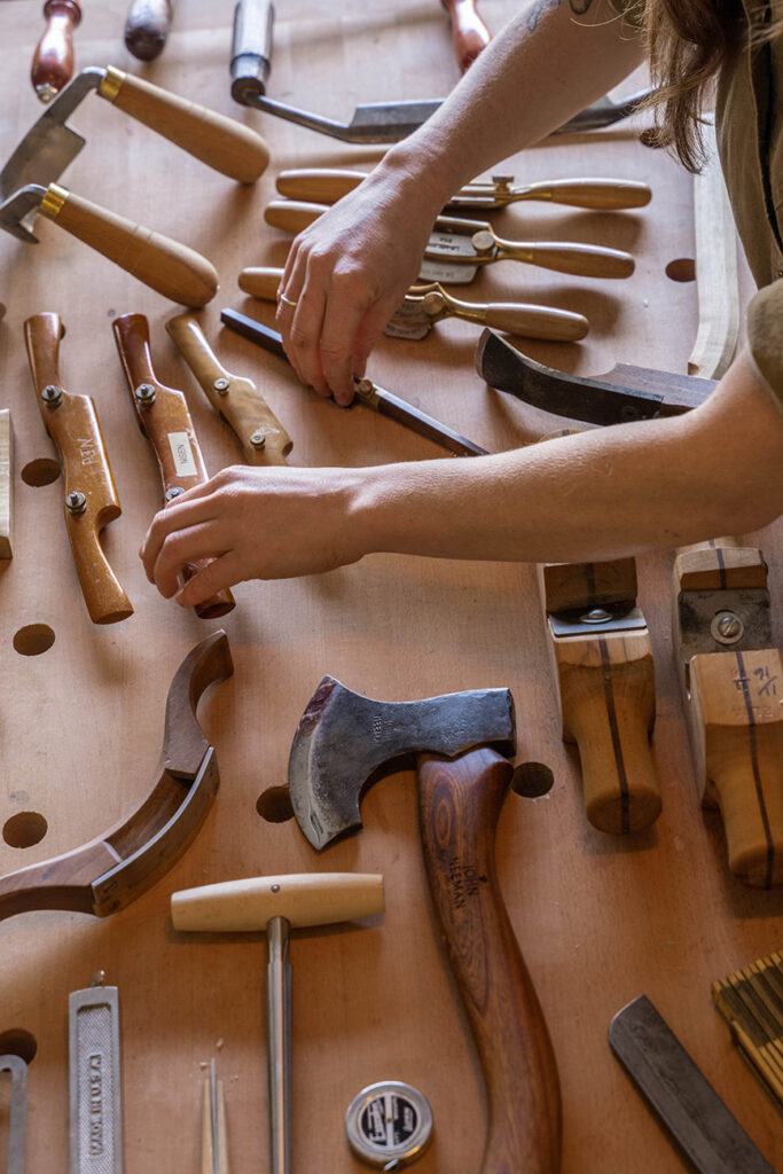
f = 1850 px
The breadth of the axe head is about 9 centimetres.
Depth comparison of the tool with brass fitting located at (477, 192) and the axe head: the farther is the tool with brass fitting.
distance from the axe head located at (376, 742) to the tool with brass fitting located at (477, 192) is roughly 50 centimetres
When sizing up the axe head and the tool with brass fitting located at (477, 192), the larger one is the tool with brass fitting.
